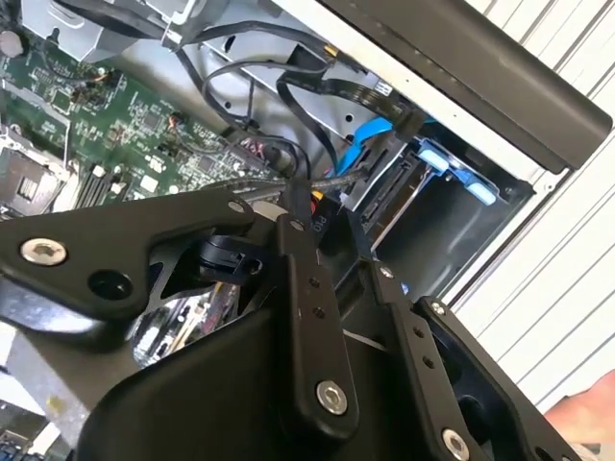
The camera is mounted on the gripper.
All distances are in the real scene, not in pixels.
Q: distance between the point at (425, 227) and the point at (421, 384)?
about 226 millimeters
Which would the camera see as farther away: the point at (510, 77) or the point at (511, 426)?
the point at (510, 77)
Depth of the point at (421, 384) from the viewer?
about 78 millimeters
